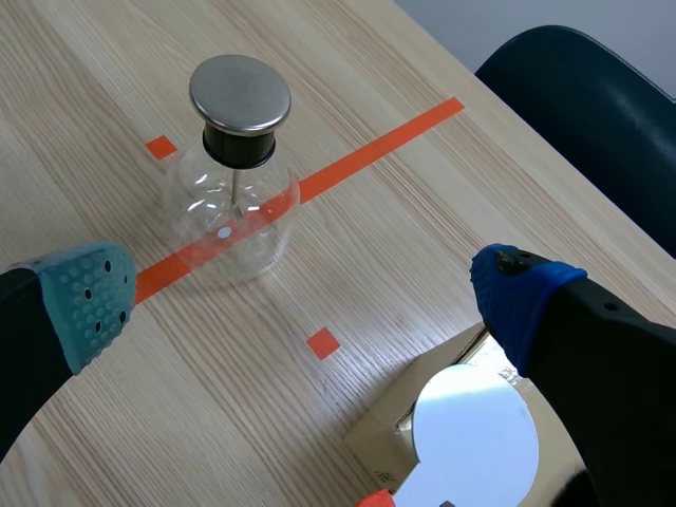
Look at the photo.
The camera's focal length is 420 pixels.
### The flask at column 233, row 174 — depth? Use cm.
23.4

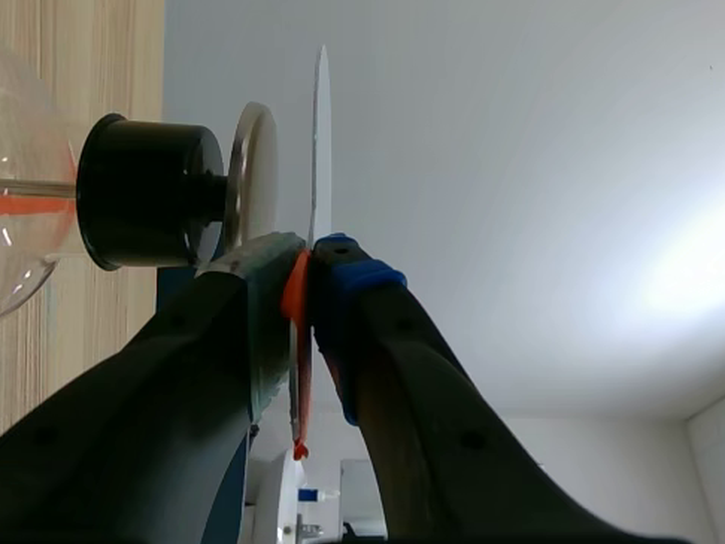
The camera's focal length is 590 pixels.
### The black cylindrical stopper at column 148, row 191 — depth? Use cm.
13.2

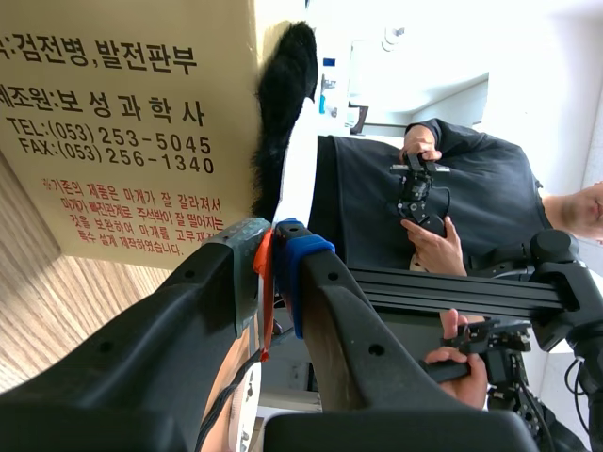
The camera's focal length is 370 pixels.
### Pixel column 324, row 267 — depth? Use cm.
9.0

